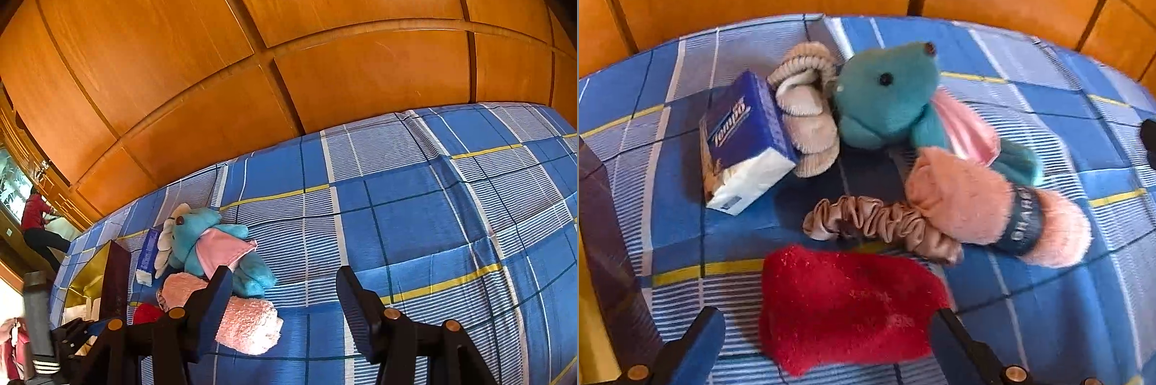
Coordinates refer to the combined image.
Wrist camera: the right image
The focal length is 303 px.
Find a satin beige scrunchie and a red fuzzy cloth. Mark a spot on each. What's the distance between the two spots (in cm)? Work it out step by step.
Satin beige scrunchie: at (877, 223), depth ≈ 13.9 cm
Red fuzzy cloth: at (848, 309), depth ≈ 12.3 cm
Gap in the image plane ≈ 3.9 cm
Depth gap = 13.9 − 12.3 = 1.6 cm
Distance = √(gap in the image plane² + depth gap²) = √(3.9² + 1.6²) = 4.2 cm
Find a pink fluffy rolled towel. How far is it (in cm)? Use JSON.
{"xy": [991, 207], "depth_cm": 13.1}
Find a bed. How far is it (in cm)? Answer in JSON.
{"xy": [1075, 327], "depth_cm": 14.1}
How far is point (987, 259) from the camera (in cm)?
16.1
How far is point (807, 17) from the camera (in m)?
0.27
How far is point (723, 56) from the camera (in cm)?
24.9
